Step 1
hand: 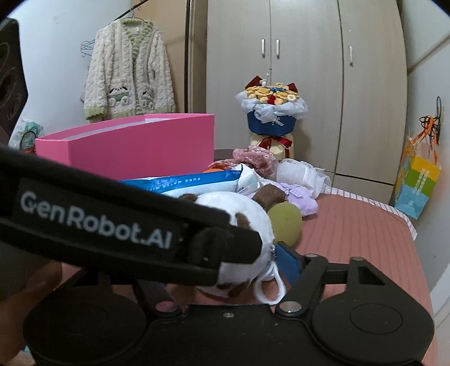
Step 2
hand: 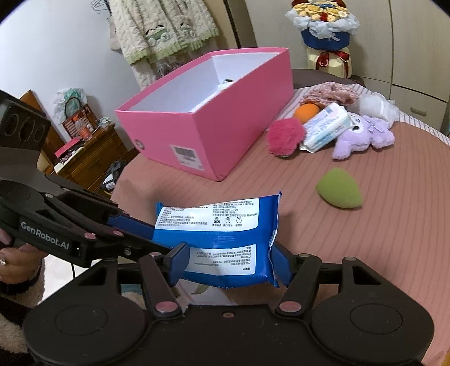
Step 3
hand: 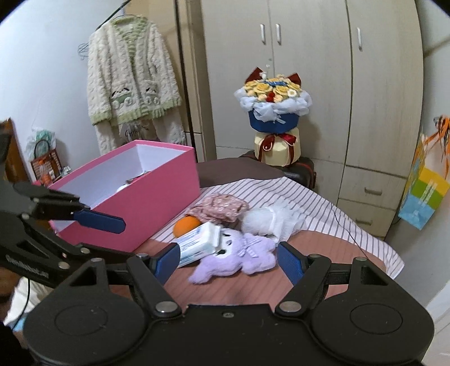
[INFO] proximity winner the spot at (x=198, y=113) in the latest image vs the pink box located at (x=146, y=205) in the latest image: pink box located at (x=146, y=205) in the latest image
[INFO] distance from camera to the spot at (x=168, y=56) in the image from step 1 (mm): 1091
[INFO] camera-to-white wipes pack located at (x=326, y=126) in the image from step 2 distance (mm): 249
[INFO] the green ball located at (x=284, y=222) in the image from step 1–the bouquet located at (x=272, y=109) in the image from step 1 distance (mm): 601
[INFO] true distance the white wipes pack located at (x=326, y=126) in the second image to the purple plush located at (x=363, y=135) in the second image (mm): 56
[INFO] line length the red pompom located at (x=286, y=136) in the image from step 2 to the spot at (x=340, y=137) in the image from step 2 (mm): 79
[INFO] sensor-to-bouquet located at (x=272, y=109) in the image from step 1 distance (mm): 679
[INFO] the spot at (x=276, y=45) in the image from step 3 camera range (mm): 714
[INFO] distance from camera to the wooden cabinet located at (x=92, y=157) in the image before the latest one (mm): 1037
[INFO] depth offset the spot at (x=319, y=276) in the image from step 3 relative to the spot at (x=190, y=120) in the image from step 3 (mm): -808
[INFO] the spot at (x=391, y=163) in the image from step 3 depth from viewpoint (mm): 728
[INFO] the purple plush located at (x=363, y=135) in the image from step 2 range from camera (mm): 235
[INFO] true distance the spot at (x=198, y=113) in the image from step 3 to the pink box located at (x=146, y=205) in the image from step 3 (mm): 1044
